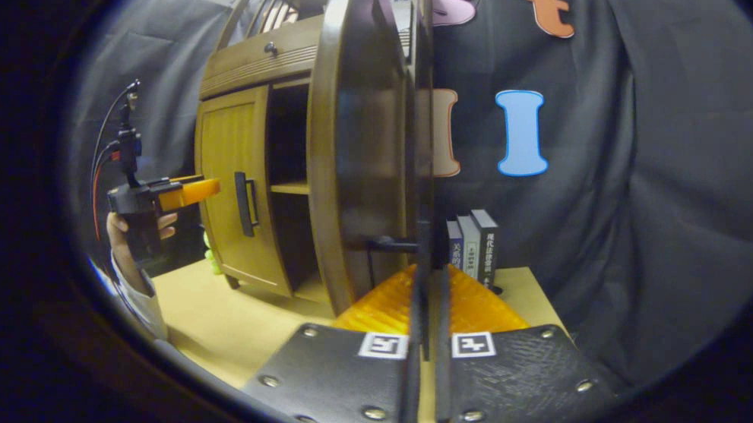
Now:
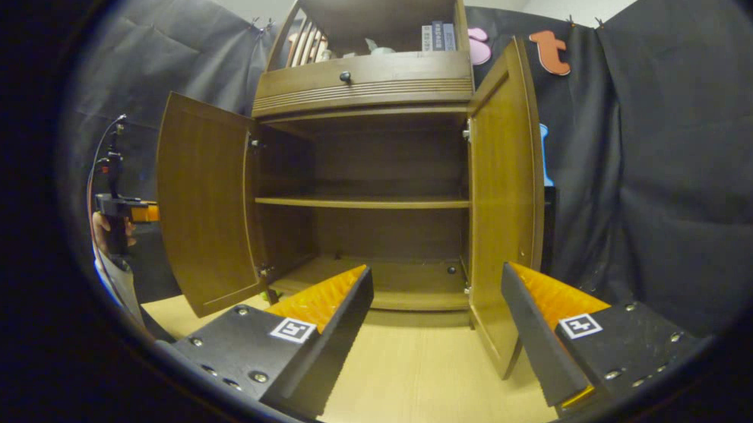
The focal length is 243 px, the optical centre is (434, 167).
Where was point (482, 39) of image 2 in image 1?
out of view
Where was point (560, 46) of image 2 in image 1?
[561, 7]
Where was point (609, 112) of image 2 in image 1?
[626, 87]
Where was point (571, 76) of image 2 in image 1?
[574, 39]
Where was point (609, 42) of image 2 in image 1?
[620, 8]
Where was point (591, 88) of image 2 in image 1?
[599, 55]
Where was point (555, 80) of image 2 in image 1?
[555, 43]
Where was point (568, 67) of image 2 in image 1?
[571, 29]
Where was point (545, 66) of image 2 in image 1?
[543, 27]
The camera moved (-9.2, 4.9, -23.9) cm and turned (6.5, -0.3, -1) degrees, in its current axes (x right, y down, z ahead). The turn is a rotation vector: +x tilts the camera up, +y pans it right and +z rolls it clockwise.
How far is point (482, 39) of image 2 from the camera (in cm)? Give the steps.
Match in image 1: out of view, so can't triangulate
Depth ≈ 110.4 cm
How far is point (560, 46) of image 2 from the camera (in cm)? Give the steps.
Match in image 1: (561, 7)
Lens distortion: too large to triangulate
Depth ≈ 109.1 cm
